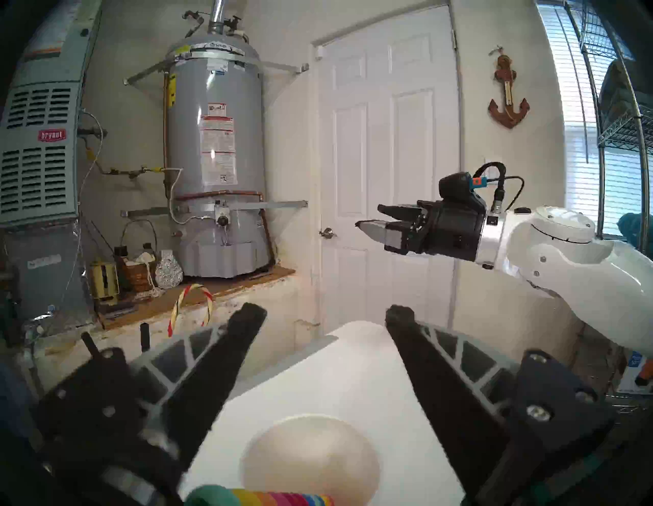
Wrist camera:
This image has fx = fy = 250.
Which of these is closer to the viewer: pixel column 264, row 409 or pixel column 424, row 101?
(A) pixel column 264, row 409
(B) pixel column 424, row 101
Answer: (A)
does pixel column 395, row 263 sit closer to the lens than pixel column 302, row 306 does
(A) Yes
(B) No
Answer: (A)
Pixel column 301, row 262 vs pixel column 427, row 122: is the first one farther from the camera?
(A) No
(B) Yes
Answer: (B)
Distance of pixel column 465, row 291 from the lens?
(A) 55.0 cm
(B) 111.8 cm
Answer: (B)
